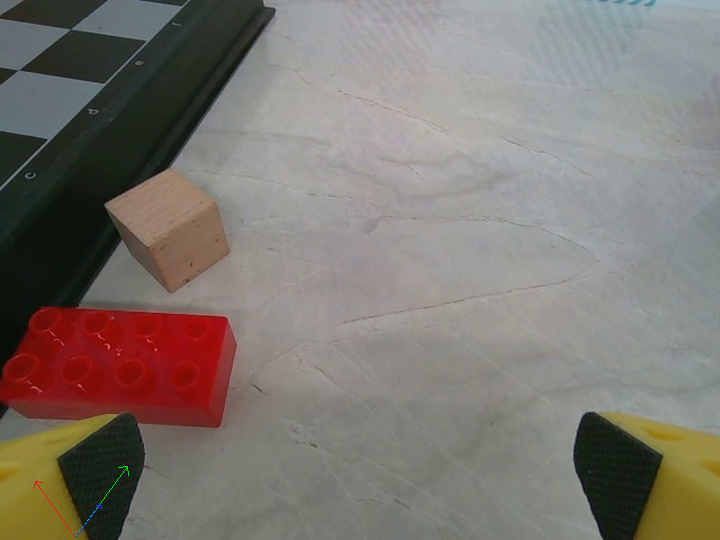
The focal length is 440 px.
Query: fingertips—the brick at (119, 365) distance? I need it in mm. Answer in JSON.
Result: {"value_mm": 84}
